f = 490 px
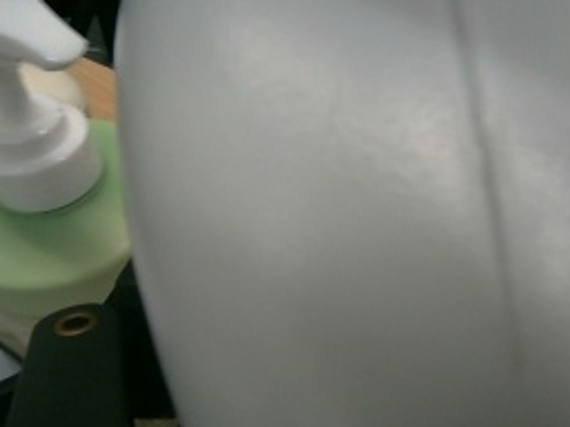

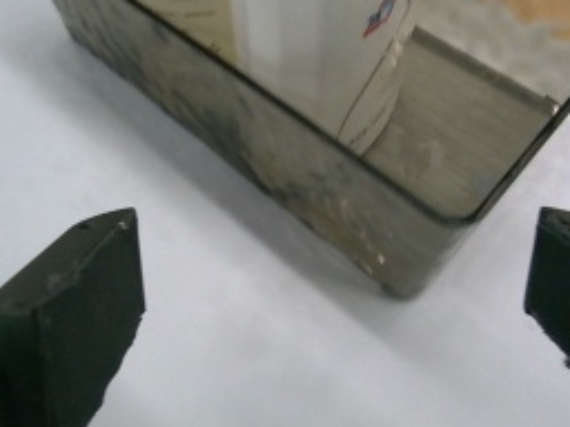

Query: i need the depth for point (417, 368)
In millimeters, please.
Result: Somewhere near 198 mm.
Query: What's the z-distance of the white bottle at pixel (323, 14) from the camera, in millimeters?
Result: Close to 148 mm.
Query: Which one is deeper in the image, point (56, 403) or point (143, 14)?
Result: Point (143, 14) is more distant.
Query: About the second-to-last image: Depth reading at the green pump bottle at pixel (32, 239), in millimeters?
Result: Approximately 155 mm.
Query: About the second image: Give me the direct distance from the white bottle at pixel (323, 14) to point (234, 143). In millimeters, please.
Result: It comes to 87 mm.
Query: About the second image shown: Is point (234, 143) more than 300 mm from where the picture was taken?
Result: No
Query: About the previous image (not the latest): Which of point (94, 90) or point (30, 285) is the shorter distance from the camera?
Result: Point (30, 285), it seems.
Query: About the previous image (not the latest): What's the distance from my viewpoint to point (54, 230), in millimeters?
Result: Roughly 155 mm from the viewpoint.
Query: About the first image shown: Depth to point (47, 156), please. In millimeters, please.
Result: That's 147 mm.
